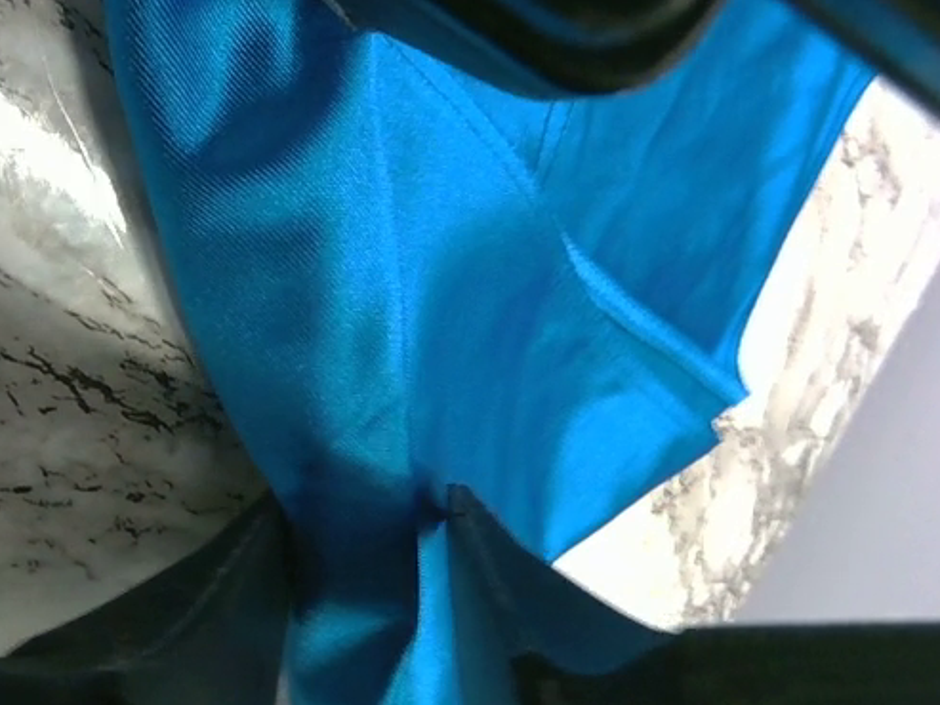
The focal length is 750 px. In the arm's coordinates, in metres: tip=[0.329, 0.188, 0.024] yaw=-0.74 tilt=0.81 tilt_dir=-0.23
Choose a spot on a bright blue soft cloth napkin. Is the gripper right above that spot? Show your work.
Bright blue soft cloth napkin: pixel (449, 281)
Going straight down, the gripper lands at: (365, 502)
Error right in the image ≈ 0.033 m
Error up in the image ≈ 0.035 m
Image right, in the arm's axes = (cos(yaw), sin(yaw)) = (cos(-0.74), sin(-0.74)) = (0.738, -0.674)
Image up, in the arm's axes = (-sin(yaw), cos(yaw)) = (0.674, 0.738)
Move = error right * image right + error up * image up = 0.033 * (0.738, -0.674) + 0.035 * (0.674, 0.738) = (0.048, 0.004) m
Goal = tip + move = (0.329, 0.188) + (0.048, 0.004) = (0.377, 0.192) m
Distance to move = sqrt(0.048^2 + 0.004^2) = 0.048 m
Lined up (within 0.02 m)? 0.048 >= 0.02, so no
